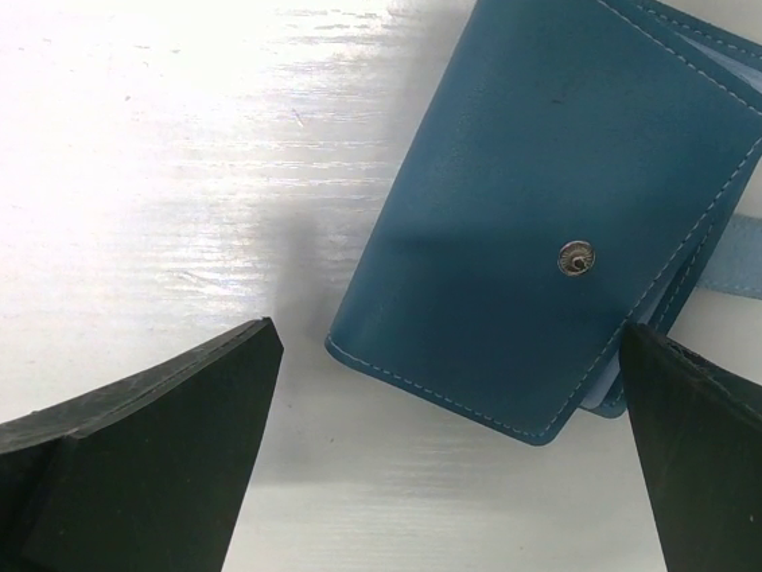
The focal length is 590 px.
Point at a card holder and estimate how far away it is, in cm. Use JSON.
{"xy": [601, 123], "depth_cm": 12.8}
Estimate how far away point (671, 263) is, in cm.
14.1
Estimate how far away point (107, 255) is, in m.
0.151
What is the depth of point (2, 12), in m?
0.131
